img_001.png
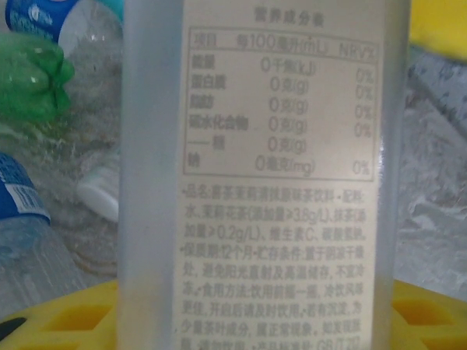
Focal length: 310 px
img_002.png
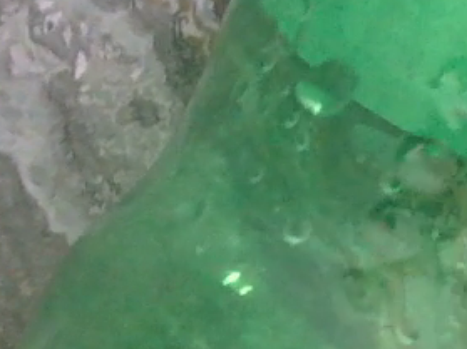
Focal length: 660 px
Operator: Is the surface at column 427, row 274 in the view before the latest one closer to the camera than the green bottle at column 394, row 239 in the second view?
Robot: no
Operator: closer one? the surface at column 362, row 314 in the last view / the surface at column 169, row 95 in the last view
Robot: surface at column 362, row 314 in the last view
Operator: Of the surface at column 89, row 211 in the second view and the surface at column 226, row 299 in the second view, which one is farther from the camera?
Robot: surface at column 89, row 211 in the second view
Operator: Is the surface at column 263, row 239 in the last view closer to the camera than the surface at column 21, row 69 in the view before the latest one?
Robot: yes
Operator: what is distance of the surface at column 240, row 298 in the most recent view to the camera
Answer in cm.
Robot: 6.3
